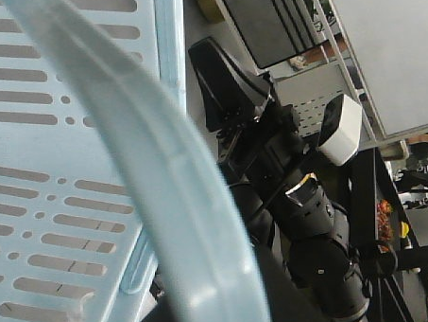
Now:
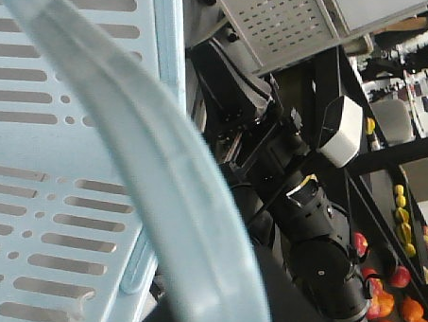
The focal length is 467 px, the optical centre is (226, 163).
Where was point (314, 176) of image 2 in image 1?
moved
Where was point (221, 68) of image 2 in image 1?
moved
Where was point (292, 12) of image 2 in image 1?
hidden
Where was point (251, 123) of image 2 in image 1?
moved
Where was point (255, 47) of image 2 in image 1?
hidden
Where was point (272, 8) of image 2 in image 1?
[314, 110]
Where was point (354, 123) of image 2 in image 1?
moved
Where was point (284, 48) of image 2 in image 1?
hidden
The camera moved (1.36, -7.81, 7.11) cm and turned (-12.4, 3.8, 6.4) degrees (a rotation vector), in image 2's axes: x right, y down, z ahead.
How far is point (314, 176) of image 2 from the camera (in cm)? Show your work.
Same point in image 1: it moved, so can't triangulate
Depth by eye ≈ 41.1 cm
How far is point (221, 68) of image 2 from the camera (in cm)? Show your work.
Same point in image 1: it moved, so can't triangulate
Depth by eye ≈ 38.3 cm
